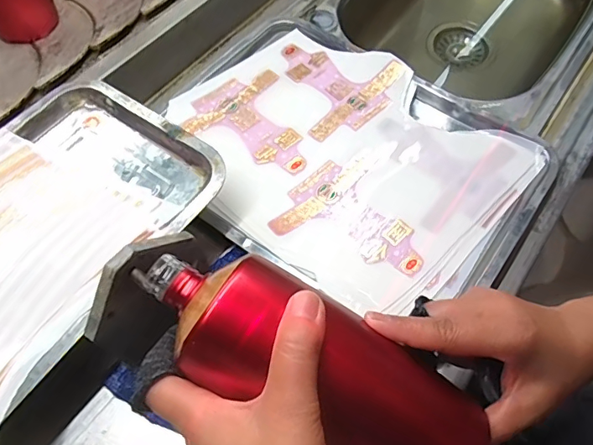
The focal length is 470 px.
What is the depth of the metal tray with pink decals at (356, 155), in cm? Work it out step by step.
Opposite edges: (167, 104), (461, 282)
True size ≈ 35.7 cm
Size in pixels = sqrt((461 - 167)^2 + (282 - 104)^2) = 344 px
Depth = focal length * true size / size in pixels = 470 * 35.7 / 344 = 48.8 cm
